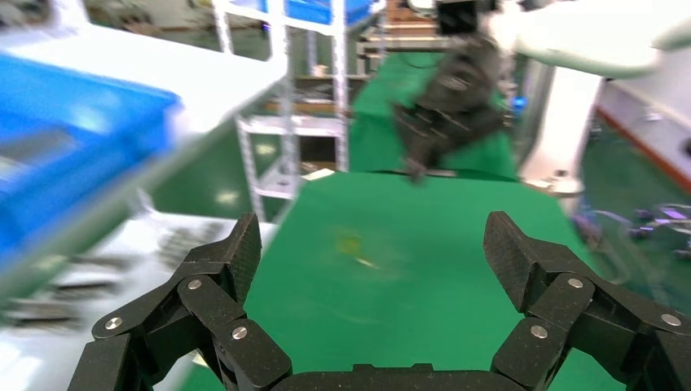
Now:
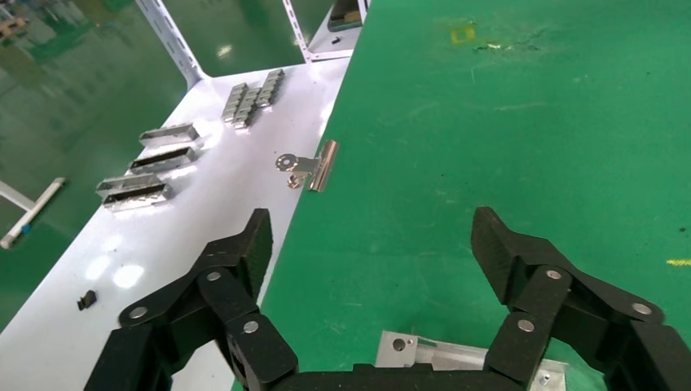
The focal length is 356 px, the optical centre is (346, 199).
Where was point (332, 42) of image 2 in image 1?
[281, 184]
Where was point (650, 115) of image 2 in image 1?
[440, 348]
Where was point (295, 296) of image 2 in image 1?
out of view
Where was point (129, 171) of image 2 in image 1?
[48, 296]
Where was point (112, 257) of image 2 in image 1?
out of view
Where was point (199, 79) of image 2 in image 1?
[147, 211]
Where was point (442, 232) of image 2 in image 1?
out of view
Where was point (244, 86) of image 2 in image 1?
[182, 231]
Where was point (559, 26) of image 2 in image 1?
[411, 257]
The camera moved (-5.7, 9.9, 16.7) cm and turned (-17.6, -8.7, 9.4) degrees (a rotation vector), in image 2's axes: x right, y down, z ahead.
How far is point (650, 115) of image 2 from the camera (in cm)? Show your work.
In image 1: (440, 348)
Lens distortion: small
Without the rotation = (440, 348) rotated by (17.6, 8.7, -9.4) degrees = (506, 215)
Parallax in x = 506 - 650 = -144 px
Pixels from centre = 506 - 346 = 160 px
Depth = (focal length * move right - pixels from centre * move ahead) / parallax = (356 * (-5.7) - 160 * 16.7) / (-144) = (-2029.2 - 2672) / (-144) = -4701.2 / (-144) = 32.6 cm
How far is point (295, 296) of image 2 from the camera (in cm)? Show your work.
In image 1: out of view, so can't triangulate
Depth by eye ~ 29.2 cm
